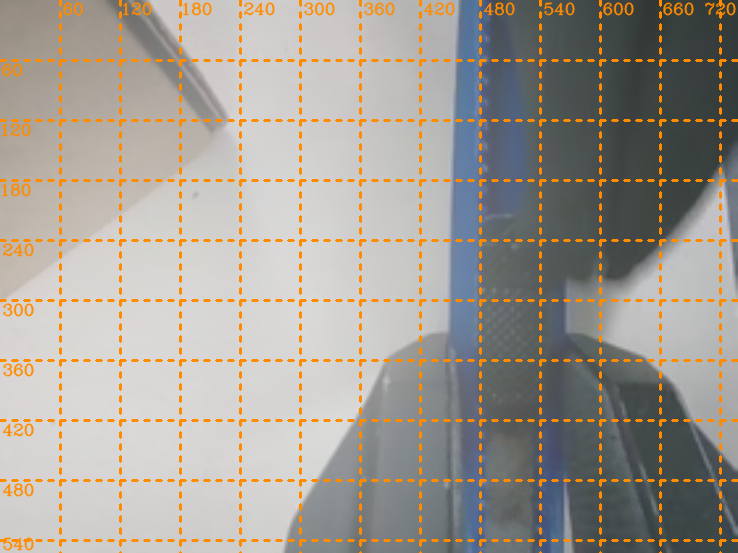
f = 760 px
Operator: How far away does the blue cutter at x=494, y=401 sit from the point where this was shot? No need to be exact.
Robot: 4 inches
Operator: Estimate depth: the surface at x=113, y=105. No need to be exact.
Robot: 3 inches
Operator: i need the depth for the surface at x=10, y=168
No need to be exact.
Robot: 3 inches
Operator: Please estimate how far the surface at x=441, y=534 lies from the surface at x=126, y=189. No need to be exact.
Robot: 3 inches
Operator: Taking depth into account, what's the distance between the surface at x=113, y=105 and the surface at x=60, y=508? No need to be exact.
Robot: 2 inches
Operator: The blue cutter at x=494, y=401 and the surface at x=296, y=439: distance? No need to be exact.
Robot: 1 inch
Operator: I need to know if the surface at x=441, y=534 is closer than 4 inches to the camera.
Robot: yep
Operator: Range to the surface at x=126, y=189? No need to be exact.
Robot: 4 inches
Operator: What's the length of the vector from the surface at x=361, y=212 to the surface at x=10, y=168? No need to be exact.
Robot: 2 inches
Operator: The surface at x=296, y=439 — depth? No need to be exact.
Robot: 4 inches
